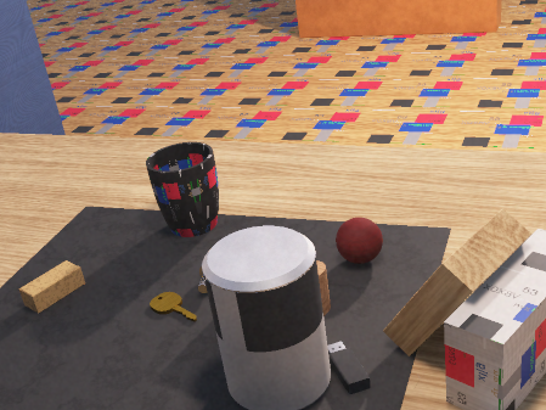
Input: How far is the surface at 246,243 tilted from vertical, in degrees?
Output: Roughly 90°.
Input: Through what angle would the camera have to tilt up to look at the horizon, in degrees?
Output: Roughly 29°.
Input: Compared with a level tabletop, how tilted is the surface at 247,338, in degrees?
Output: Roughly 90°.
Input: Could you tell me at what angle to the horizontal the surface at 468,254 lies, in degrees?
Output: Roughly 33°.
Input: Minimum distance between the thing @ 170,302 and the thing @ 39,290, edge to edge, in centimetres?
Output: Roughly 8.1 cm.
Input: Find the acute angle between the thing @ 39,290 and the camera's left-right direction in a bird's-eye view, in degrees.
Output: Roughly 49°.
